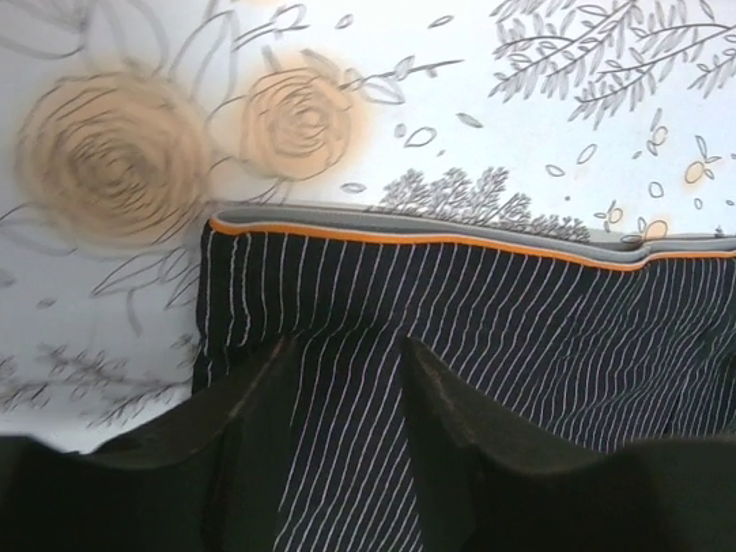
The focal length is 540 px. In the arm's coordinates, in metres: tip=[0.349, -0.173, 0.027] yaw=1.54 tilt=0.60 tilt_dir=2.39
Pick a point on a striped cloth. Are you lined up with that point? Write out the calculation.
Striped cloth: pixel (608, 356)
Spot straight below the gripper: (335, 334)
Gap right in the image ≈ 0.112 m
Gap up in the image ≈ -0.034 m
Image right, in the arm's axes = (cos(yaw), sin(yaw)) = (cos(1.54), sin(1.54)) = (0.031, 1.000)
Image up, in the arm's axes = (-sin(yaw), cos(yaw)) = (-1.000, 0.031)
Move = gap right × image right + gap up × image up = 0.112 × (0.031, 1.000) + (-0.034) × (-1.000, 0.031) = (0.037, 0.111) m
Target = tip + move = (0.349, -0.173) + (0.037, 0.111) = (0.386, -0.062) m
Length of the move = √(0.037² + 0.111²) = 0.117 m
Lined up (within 0.02 m)? 0.117 ≥ 0.02, so no
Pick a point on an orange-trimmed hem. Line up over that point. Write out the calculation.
Orange-trimmed hem: pixel (230, 230)
Spot straight below the gripper: (335, 334)
Gap right in the image ≈ -0.027 m
Gap up in the image ≈ 0.036 m
Image right, in the arm's axes = (cos(yaw), sin(yaw)) = (cos(1.54), sin(1.54)) = (0.031, 1.000)
Image up, in the arm's axes = (-sin(yaw), cos(yaw)) = (-1.000, 0.031)
Move = gap right × image right + gap up × image up = -0.027 × (0.031, 1.000) + 0.036 × (-1.000, 0.031) = (-0.037, -0.026) m
Target = tip + move = (0.349, -0.173) + (-0.037, -0.026) = (0.312, -0.199) m
Length of the move = √((-0.037)² + (-0.026)²) = 0.045 m
Lined up already (within 0.02 m)? 0.045 ≥ 0.02, so no
